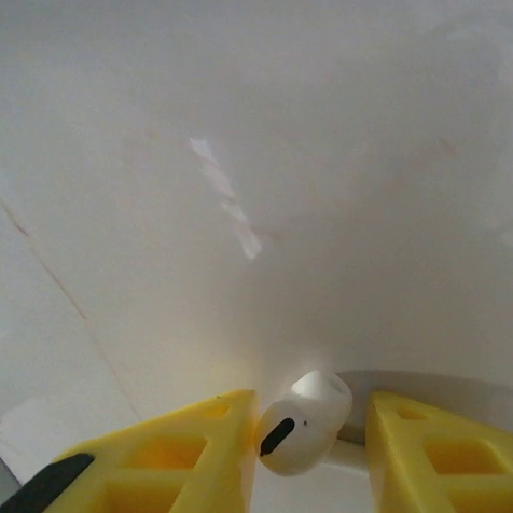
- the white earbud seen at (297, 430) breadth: 1.4 cm
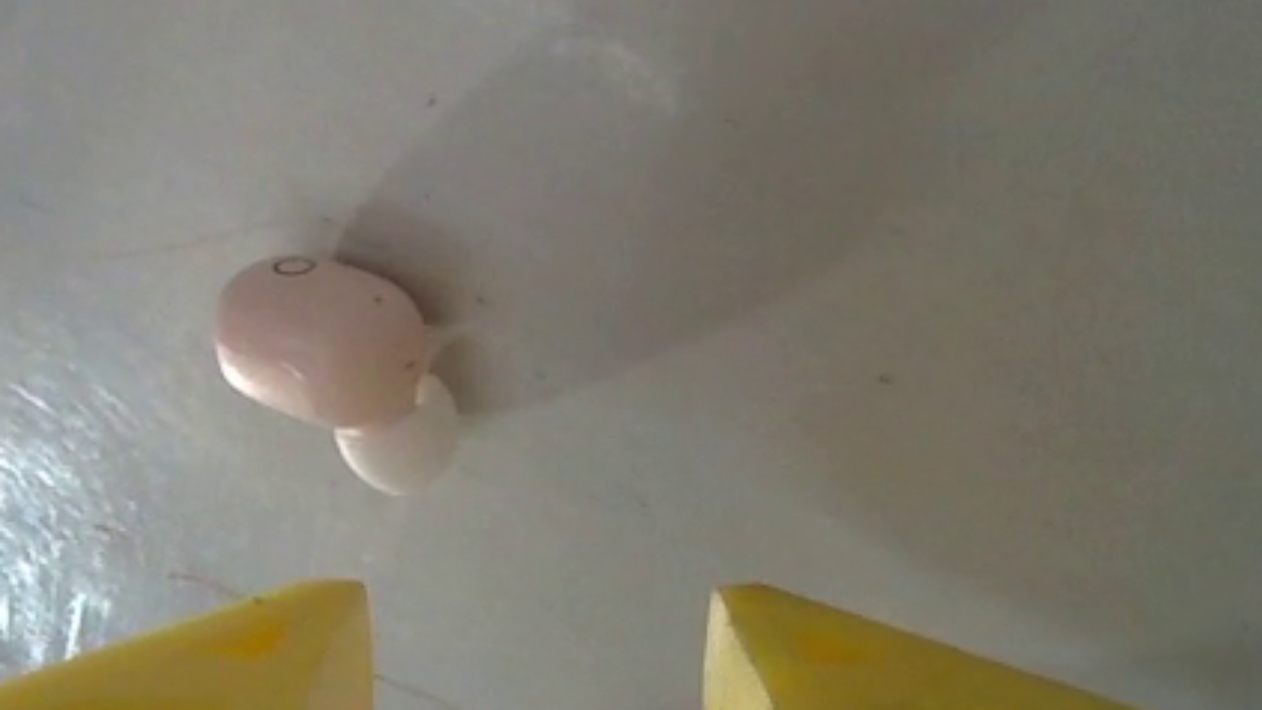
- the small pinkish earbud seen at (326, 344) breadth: 1.5 cm
